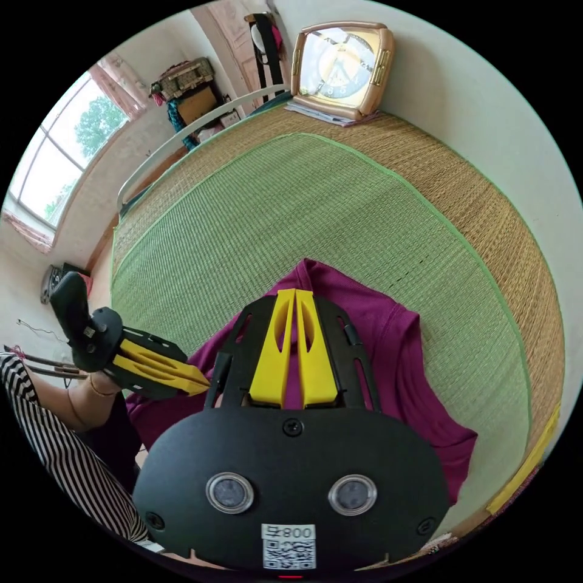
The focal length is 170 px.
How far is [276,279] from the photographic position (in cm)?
22.1

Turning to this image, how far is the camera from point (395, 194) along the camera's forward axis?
212 mm

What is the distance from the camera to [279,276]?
0.725 feet

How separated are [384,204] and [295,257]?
0.518ft

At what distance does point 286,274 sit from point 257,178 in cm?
22.0

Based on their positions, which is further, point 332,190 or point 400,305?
point 332,190

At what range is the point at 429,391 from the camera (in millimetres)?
139

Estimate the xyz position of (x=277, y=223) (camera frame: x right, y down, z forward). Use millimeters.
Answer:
(-25, -109, 244)

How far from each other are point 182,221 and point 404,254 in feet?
1.347

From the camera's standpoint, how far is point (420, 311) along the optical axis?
0.556ft

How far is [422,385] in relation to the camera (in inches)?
5.61

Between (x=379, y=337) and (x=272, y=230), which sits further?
(x=272, y=230)

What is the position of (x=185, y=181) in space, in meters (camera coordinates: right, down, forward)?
(-0.301, -0.318, 0.351)

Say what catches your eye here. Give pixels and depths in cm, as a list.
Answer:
- green mat [292, 201]: 24.9 cm

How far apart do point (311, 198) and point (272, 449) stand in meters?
0.287

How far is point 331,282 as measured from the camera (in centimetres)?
19.7

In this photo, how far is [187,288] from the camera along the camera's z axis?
9.89 inches

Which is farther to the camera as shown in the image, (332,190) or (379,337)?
(332,190)
